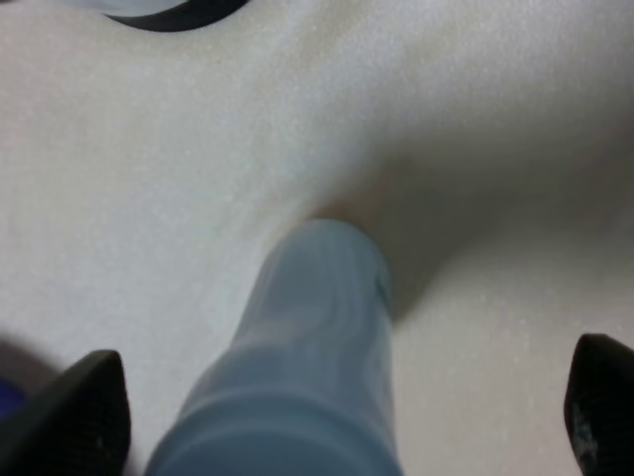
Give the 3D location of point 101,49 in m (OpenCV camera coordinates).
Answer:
(-0.068, -0.059, 0.193)

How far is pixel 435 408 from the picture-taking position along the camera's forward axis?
0.676 feet

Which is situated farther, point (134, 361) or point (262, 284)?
point (134, 361)

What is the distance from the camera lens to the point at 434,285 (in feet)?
0.645

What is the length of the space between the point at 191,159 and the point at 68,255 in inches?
2.22

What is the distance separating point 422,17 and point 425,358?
4.26 inches

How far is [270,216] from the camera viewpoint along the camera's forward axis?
0.651 ft

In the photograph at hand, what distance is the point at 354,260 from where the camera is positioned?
0.182 m

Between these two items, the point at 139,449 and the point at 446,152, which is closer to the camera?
the point at 446,152

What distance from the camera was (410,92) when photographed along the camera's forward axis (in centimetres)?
18.4

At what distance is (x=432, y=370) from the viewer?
203 mm

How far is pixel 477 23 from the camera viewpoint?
0.178 metres

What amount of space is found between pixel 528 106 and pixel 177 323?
13.5cm

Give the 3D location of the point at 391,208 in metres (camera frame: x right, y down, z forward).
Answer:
(0.024, -0.008, 0.193)

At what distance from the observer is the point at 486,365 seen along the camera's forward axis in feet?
0.658

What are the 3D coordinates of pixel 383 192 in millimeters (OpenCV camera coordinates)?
(22, -13, 192)

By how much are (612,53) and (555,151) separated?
0.031m

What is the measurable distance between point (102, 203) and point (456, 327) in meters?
0.125

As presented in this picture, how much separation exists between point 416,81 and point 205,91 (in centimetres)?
6.6

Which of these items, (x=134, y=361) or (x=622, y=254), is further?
(x=134, y=361)

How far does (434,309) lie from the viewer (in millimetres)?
198
